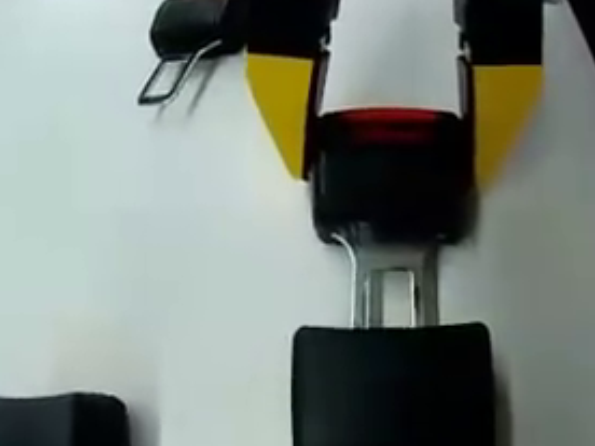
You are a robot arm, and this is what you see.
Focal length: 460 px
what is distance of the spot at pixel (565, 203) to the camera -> About 146 millimetres
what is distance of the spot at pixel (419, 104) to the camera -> About 179 millimetres
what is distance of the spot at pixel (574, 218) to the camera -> About 142 millimetres
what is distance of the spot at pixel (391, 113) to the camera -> About 146 millimetres
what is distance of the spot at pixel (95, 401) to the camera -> About 122 millimetres
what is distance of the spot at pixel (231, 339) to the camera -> About 144 millimetres
